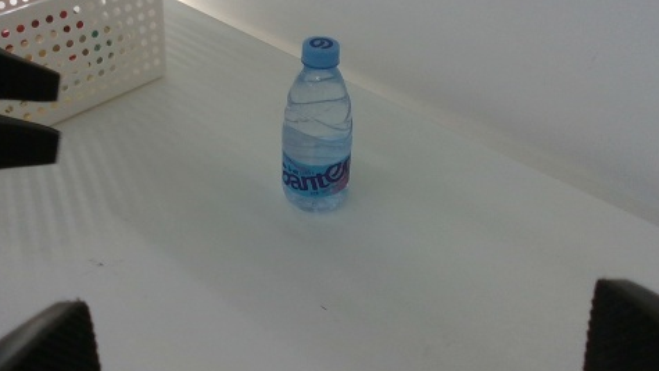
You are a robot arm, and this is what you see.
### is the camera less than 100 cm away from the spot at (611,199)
yes

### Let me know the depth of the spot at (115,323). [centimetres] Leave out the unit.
48.8

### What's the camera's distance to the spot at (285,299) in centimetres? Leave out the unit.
51.8

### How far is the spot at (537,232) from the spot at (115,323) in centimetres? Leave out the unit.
39.4

